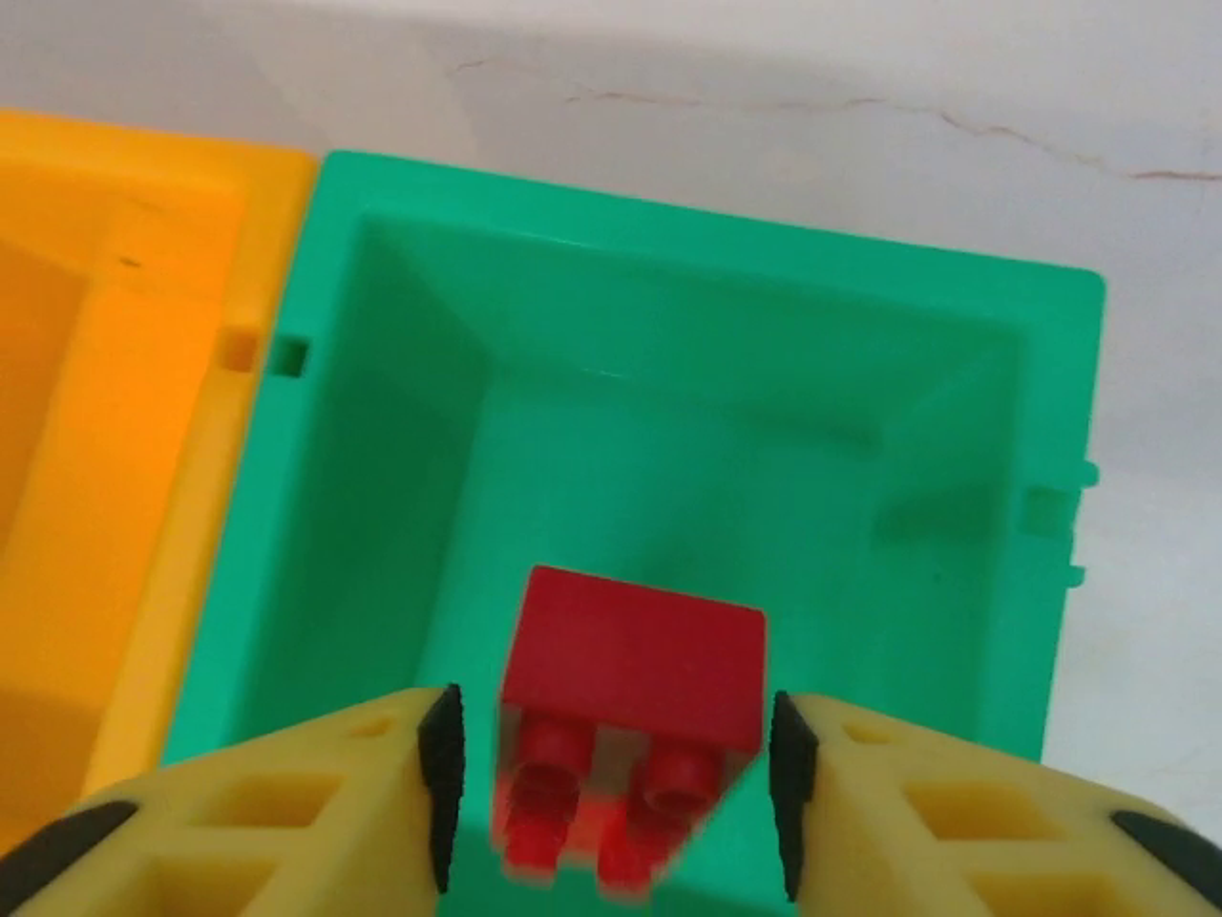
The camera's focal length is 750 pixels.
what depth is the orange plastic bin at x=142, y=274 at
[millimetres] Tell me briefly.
The orange plastic bin at x=142, y=274 sits 178 mm from the camera.
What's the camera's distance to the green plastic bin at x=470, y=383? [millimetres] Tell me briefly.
In this image, the depth of the green plastic bin at x=470, y=383 is roughly 178 mm.
